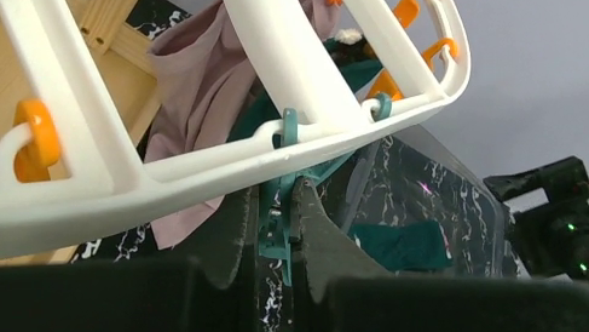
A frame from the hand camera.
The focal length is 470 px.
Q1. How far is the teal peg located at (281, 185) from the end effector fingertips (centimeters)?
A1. approx 1.6 centimeters

